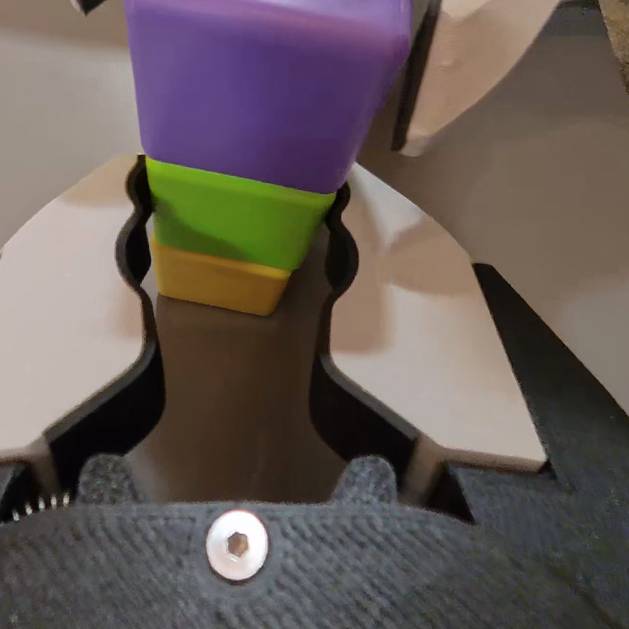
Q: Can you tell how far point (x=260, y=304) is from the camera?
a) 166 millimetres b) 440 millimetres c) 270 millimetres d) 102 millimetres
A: a
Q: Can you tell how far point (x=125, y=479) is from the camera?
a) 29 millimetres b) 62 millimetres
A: b
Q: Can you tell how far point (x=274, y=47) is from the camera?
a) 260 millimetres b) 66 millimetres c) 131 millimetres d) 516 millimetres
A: b
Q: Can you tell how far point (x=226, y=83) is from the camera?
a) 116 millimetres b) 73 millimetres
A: b
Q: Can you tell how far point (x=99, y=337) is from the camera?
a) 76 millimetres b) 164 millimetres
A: a
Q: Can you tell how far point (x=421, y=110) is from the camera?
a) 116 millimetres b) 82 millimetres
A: b
